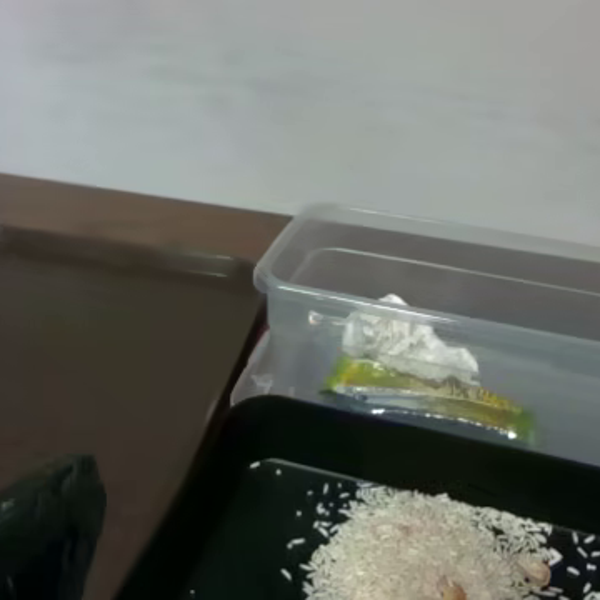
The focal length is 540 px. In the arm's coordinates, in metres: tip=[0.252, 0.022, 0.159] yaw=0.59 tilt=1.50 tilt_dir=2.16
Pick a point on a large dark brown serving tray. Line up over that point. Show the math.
Large dark brown serving tray: pixel (35, 347)
Going straight down, the gripper lands: below the image
Gap right in the image ≈ -0.217 m
Gap up in the image ≈ 0.246 m
Image right, in the arm's axes = (cos(yaw), sin(yaw)) = (cos(0.59), sin(0.59)) = (0.831, 0.556)
Image up, in the arm's axes = (-sin(yaw), cos(yaw)) = (-0.556, 0.831)
Move = gap right * image right + gap up * image up = -0.217 * (0.831, 0.556) + 0.246 * (-0.556, 0.831) = (-0.317, 0.084) m
New position = tip + move = (0.252, 0.022) + (-0.317, 0.084) = (-0.065, 0.106) m
Distance to move = sqrt((-0.317)^2 + 0.084^2) = 0.328 m
Lined up before moving (within 0.02 m)? 0.328 >= 0.02, so no
